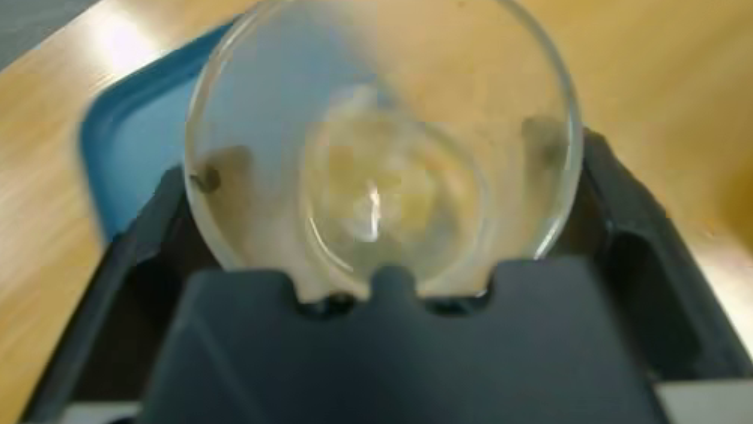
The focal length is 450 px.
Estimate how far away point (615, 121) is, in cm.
21.7
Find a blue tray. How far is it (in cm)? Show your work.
Pixel: (131, 130)
Endpoints: (90, 188), (226, 24)
Size in pixels = √((226 − 90)² + (188 − 24)²) = 213 px
True size ≈ 12.0 cm
Depth = focal length × true size ÷ size in pixels = 450 × 12.0 ÷ 213 = 25.4 cm
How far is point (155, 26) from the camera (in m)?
0.28
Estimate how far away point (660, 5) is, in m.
0.23
